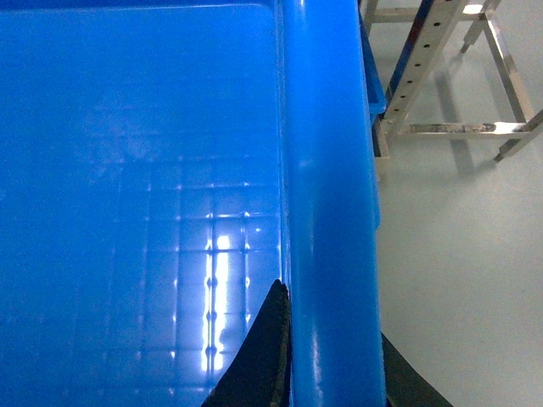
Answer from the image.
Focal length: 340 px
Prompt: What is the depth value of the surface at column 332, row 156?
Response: 6.6 cm

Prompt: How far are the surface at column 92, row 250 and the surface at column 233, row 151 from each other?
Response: 11.3 cm

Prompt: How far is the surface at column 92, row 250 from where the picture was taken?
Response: 22.2 cm

